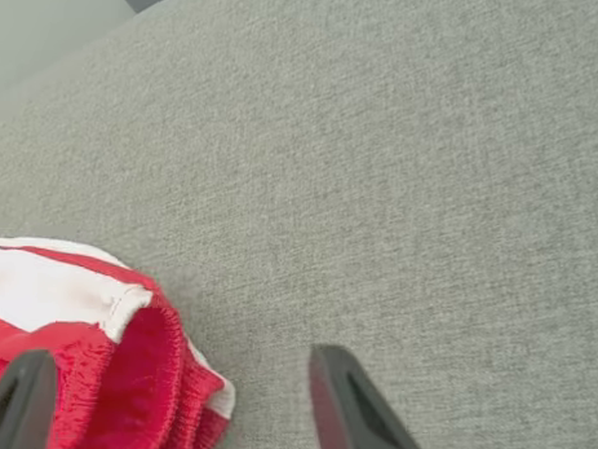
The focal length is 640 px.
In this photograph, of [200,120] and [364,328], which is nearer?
[364,328]

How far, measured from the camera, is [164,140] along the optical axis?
334 mm

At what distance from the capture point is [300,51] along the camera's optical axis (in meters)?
0.321

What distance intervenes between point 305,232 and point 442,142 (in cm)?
5.8

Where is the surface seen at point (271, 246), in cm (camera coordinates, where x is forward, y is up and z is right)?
(26.5, -0.9, -1.1)

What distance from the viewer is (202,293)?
10.56 inches

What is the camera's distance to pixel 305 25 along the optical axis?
0.331 meters

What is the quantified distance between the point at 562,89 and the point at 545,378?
0.333 ft

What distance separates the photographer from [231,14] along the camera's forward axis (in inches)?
14.62

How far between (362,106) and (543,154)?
76mm

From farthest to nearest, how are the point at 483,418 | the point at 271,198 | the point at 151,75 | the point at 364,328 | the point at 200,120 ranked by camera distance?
the point at 151,75, the point at 200,120, the point at 271,198, the point at 364,328, the point at 483,418

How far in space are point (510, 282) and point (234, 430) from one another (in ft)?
0.347

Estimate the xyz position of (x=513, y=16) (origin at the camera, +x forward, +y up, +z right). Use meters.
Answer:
(0.273, 0.076, 0.078)

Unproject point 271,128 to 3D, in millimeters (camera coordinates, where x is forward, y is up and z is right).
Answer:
(301, 42, -13)

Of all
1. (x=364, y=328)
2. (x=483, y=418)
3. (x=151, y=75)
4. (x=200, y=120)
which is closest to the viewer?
(x=483, y=418)

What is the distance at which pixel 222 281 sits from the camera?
0.267 m

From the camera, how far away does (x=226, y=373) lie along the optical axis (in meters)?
0.244

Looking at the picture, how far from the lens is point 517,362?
0.204 m

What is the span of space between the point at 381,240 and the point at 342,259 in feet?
0.050

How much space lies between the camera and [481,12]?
0.923 ft

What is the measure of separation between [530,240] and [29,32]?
0.754 meters
